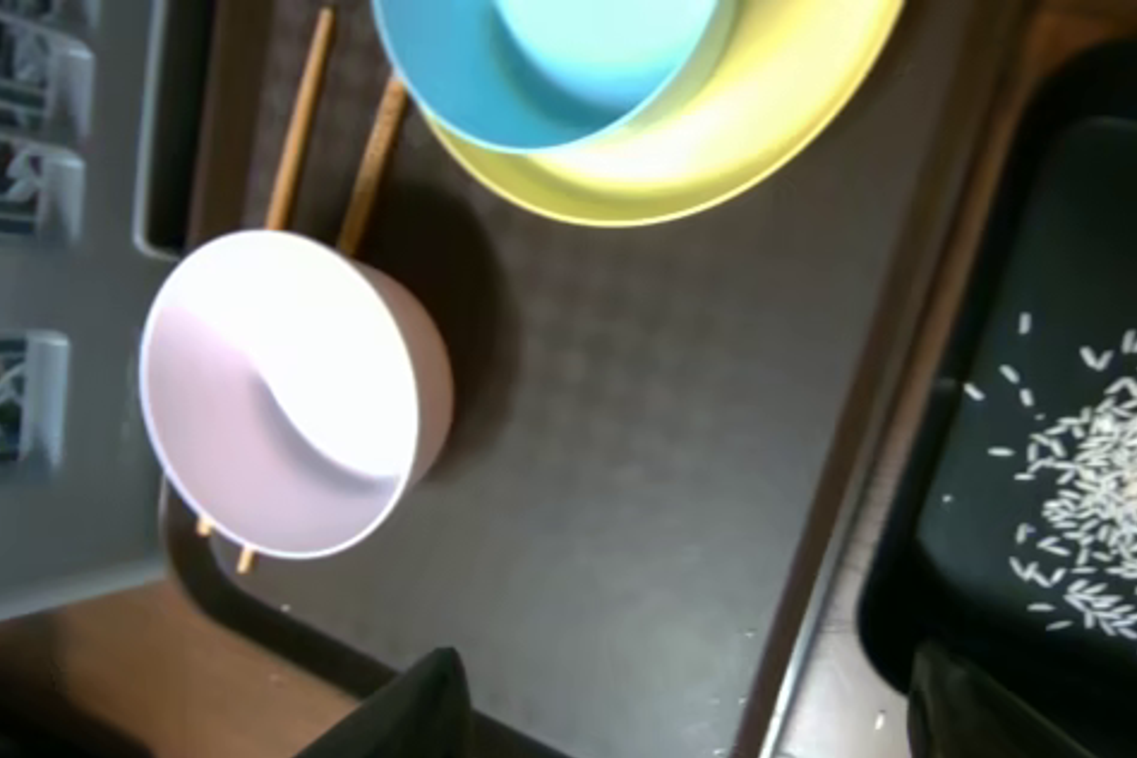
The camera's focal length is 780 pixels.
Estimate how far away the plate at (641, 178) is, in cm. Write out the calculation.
Actual size ~ 13.5 cm
Edge pixels: (496, 190), (880, 47)
Size in pixels = sqrt((880 - 496)**2 + (190 - 47)**2) = 410 px
Depth = focal length * actual size / size in pixels = 780 * 13.5 / 410 = 25.7 cm
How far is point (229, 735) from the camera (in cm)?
38.8
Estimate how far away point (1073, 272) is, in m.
0.233
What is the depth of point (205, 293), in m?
0.290
